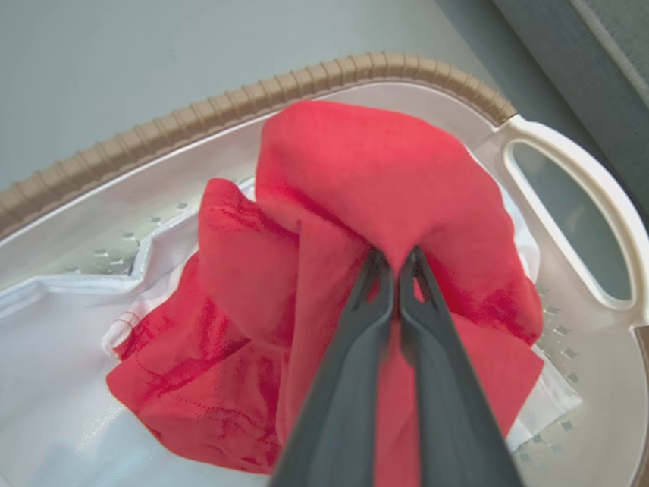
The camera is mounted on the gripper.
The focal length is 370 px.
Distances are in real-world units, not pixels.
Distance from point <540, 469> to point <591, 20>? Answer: 297 mm
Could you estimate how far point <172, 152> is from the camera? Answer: 146 mm
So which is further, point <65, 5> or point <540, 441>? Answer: Point <65, 5>
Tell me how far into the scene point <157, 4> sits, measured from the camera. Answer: 314 mm
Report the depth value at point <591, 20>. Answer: 229 mm
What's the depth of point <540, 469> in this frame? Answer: 183 mm
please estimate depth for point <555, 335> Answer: 195 mm
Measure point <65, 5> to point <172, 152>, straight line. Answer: 261 mm
